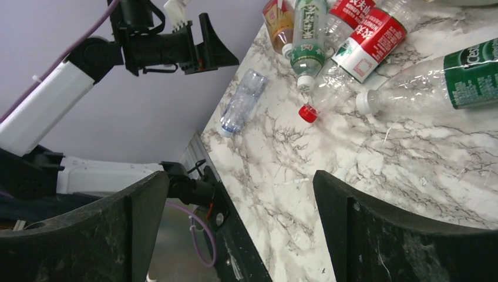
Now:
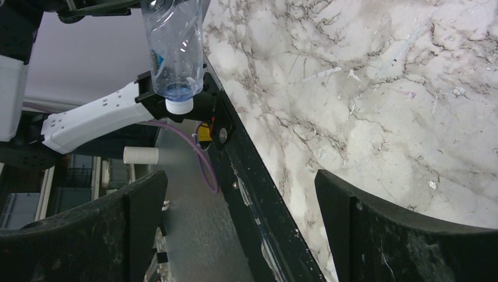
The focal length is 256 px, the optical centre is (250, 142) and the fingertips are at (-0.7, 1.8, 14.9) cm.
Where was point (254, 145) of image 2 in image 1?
[246, 229]
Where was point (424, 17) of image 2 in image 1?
[352, 157]
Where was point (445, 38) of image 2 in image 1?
[363, 171]
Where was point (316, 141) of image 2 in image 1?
[293, 227]
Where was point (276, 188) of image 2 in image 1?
[263, 264]
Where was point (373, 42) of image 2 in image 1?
[327, 166]
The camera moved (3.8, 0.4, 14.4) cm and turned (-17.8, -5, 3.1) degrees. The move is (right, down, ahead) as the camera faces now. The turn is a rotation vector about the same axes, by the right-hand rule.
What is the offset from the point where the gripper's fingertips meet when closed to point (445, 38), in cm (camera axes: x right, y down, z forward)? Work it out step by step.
Match in image 1: (363, 171)
Lens distortion: small
With the camera's turn undone = (363, 171) rotated by (17.8, 5, -3.1) degrees = (393, 83)
Disparity in x = 393 - 445 = -52 px
Pixels from centre = 393 - 250 = 143 px
Depth = (focal length * move right - pixels from centre * move ahead) / disparity = (256 * 3.8 - 143 * 14.4) / (-52) = (972.8 - 2059.2) / (-52) = -1086.4 / (-52) = 20.9 cm
Right of the camera ~ 16.1 cm
Down from the camera ~ -8.7 cm
Offset = (right, down, depth) - fingertips = (16.1, -8.7, 20.9) - (-0.7, 1.8, 14.9) = (16.8, -10.5, 6.0) cm
Between the fingers? no
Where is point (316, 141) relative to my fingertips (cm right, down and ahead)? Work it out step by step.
Match in image 1: (293, 227)
Lens distortion: small
With the camera's turn undone = (293, 227) rotated by (17.8, 5, -3.1) degrees = (316, 142)
Disparity in y = 142 - 141 = 1 px, too small to triangulate
Depth ~ 30.4 cm
Right of the camera = (x - centre x) * depth / focal length = (316 - 250) * 30.4 / 256 = 7.8 cm
Down from the camera = (y - centre y) * depth / focal length = (141 - 142) * 30.4 / 256 = -0.1 cm
Offset = (right, down, depth) - fingertips = (7.8, -0.1, 30.4) - (-0.7, 1.8, 14.9) = (8.5, -1.9, 15.5) cm
Between the fingers? no
